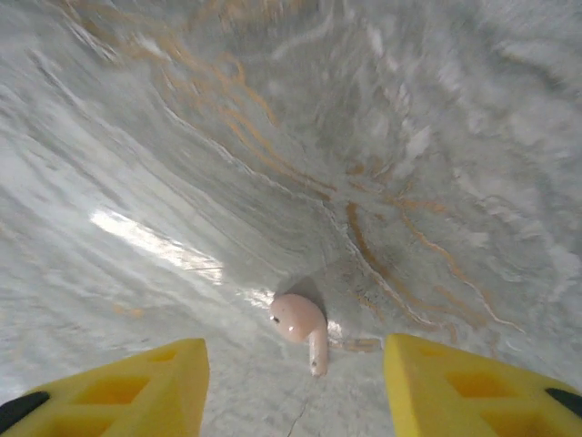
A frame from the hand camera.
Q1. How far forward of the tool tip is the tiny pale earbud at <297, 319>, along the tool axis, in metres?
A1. 0.020 m

